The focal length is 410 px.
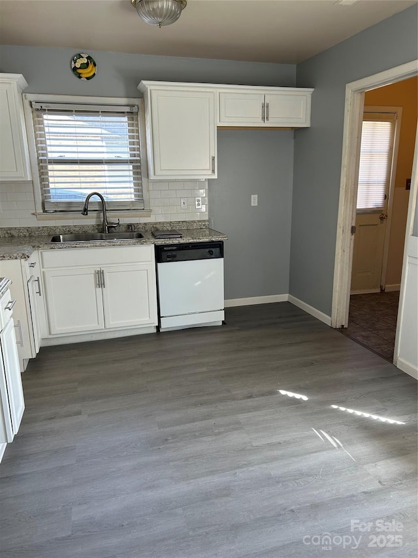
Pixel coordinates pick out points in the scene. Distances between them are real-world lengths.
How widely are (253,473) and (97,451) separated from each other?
845 millimetres

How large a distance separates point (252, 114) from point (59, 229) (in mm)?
2136

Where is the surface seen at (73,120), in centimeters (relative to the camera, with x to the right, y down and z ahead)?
(-126, -146, 376)

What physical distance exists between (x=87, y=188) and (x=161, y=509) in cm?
299

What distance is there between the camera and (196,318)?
12.8 feet

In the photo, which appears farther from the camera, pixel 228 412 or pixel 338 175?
pixel 338 175

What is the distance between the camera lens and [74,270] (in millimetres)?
3443

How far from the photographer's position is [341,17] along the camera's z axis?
9.53 feet

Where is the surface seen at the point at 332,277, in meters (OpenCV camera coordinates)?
(1.17, -0.02, 3.87)

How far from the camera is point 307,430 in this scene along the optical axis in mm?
2350

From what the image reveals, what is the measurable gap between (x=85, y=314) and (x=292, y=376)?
183 centimetres

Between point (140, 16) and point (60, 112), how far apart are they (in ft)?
4.78

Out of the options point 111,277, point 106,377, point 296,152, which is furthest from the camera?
point 296,152

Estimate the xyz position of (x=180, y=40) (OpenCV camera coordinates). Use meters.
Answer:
(-0.24, -1.98, 3.38)

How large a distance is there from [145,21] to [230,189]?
6.33ft

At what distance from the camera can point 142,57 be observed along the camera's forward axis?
12.4ft

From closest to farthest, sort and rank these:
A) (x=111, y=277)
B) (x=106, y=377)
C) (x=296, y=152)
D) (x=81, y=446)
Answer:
1. (x=81, y=446)
2. (x=106, y=377)
3. (x=111, y=277)
4. (x=296, y=152)

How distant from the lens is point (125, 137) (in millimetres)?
3924

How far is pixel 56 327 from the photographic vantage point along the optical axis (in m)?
3.50

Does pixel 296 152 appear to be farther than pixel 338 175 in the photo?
Yes

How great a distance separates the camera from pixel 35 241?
346 centimetres

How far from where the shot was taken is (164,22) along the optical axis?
261cm
